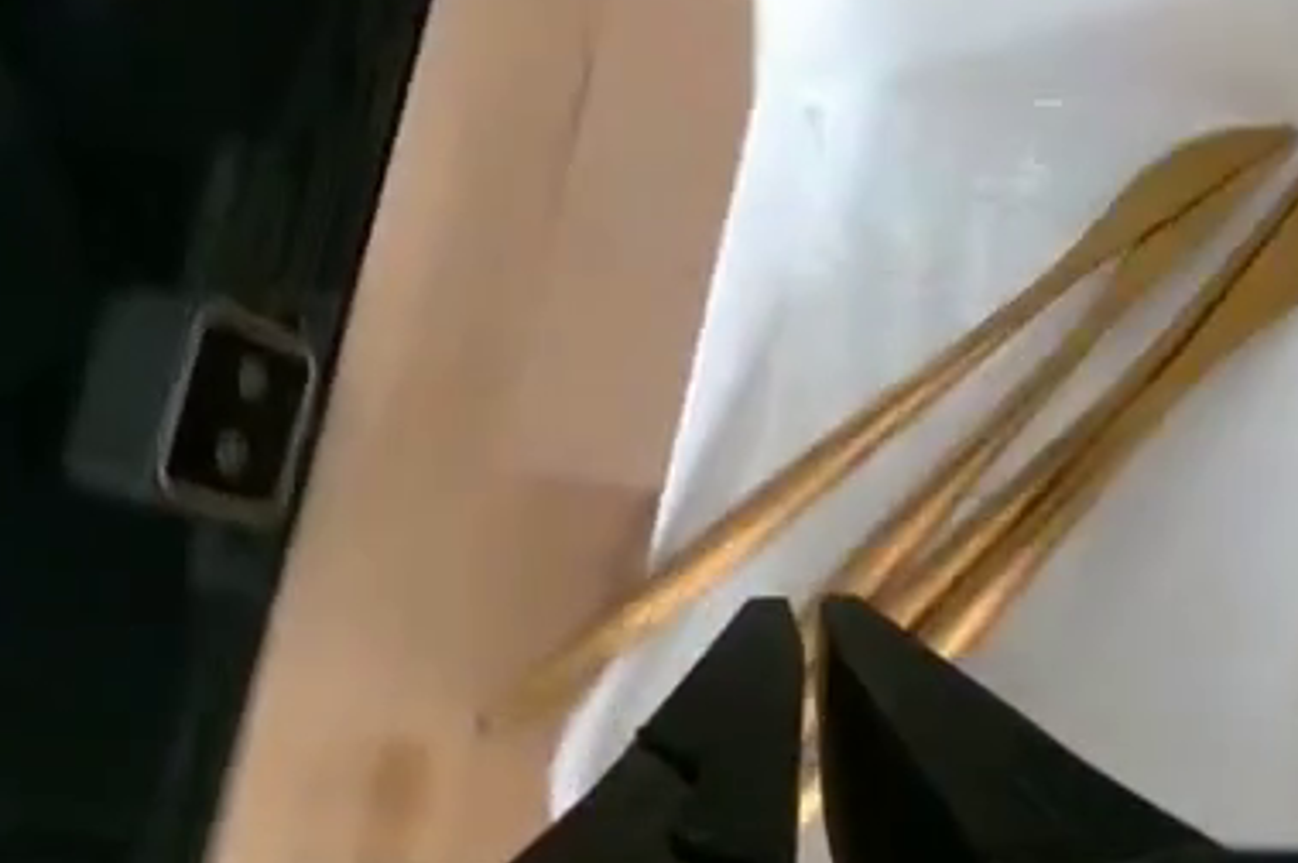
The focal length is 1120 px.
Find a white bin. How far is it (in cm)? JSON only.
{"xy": [1282, 628], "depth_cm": 23.3}
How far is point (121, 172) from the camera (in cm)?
46.0
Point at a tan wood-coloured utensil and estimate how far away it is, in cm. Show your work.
Position in the image: (1200, 166)
Edges: (484, 721), (1258, 127)
Apparent size = √((1258 − 484)² + (721 − 127)²) = 976 px
Physical size ≈ 22.1 cm
Depth = focal length × physical size ÷ apparent size = 1120 × 22.1 ÷ 976 = 25.4 cm
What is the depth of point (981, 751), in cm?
7.1
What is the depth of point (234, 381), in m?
0.25
